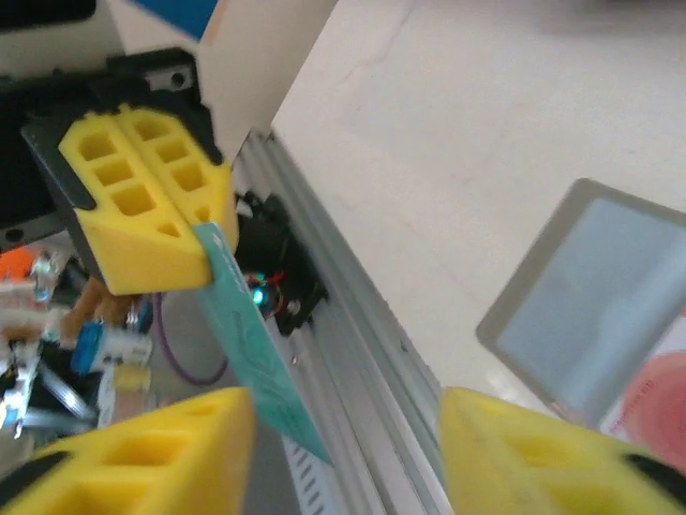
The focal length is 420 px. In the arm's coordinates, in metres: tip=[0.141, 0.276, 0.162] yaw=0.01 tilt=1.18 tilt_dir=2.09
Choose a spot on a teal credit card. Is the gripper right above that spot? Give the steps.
Teal credit card: at (232, 313)
Going straight down, the gripper lands at: (618, 441)
Offset right in the picture ≈ -0.045 m
Offset up in the picture ≈ 0.031 m
Picture right, in the arm's axes = (cos(yaw), sin(yaw)) = (cos(0.01), sin(0.01)) = (1.000, 0.010)
Picture up, in the arm's axes = (-sin(yaw), cos(yaw)) = (-0.010, 1.000)
Move = offset right × picture right + offset up × picture up = -0.045 × (1.000, 0.010) + 0.031 × (-0.010, 1.000) = (-0.045, 0.031) m
Goal = tip + move = (0.141, 0.276) + (-0.045, 0.031) = (0.096, 0.307) m
Length of the move = √((-0.045)² + 0.031²) = 0.055 m
Lined up (within 0.02 m)? 0.055 ≥ 0.02, so no
